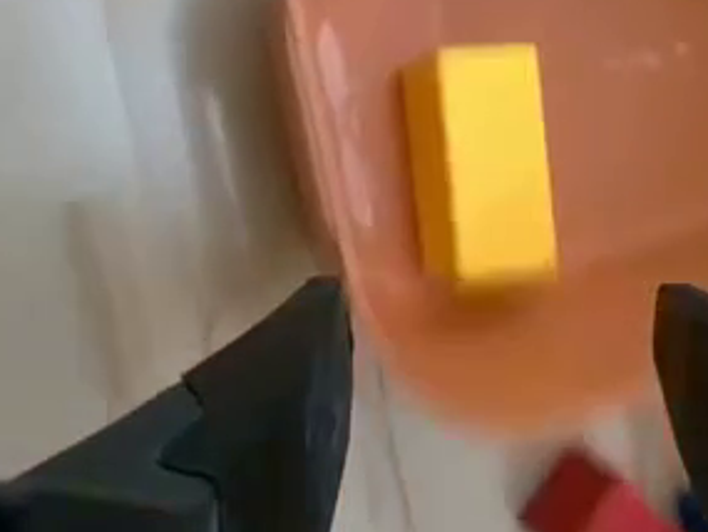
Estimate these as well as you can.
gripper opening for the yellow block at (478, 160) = 4 cm
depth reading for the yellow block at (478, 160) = 22 cm
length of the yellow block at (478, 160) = 7 cm
